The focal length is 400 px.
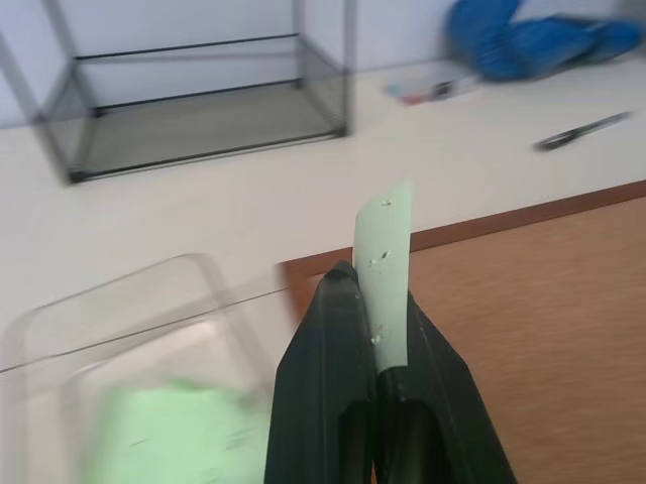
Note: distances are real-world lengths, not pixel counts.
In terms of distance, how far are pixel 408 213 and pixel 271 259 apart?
0.217m

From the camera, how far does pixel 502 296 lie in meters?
0.248

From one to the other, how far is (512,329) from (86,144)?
0.448 meters

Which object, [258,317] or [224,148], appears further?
[224,148]

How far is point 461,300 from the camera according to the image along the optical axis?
0.247m

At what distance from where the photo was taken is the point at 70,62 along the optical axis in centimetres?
46.8

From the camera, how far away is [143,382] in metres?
0.212

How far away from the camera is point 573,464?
173 millimetres

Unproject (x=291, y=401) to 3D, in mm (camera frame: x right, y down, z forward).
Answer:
(-5, 24, 61)

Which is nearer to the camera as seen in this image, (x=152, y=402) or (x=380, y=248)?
(x=380, y=248)

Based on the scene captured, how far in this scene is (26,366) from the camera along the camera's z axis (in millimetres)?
223

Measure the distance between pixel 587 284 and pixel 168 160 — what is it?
0.379 meters

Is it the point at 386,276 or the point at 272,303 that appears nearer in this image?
the point at 386,276

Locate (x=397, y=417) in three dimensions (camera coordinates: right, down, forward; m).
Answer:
(0.011, 0.026, 0.061)

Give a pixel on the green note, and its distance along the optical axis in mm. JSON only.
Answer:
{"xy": [384, 267], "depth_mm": 80}

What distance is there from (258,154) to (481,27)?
0.373 metres

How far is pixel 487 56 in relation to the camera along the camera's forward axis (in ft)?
1.788

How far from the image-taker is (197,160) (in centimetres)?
40.8
